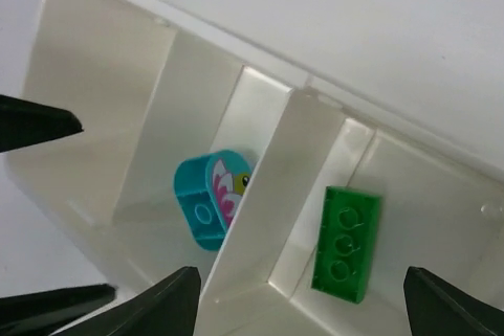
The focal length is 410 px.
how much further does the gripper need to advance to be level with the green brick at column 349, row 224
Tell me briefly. 2.8 in in the pointing direction.
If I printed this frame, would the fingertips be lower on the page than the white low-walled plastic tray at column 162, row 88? Yes.
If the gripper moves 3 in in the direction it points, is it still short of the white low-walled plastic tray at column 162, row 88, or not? yes
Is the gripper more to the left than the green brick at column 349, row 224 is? yes
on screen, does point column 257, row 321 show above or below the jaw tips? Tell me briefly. Point column 257, row 321 appears below the jaw tips in the frame.
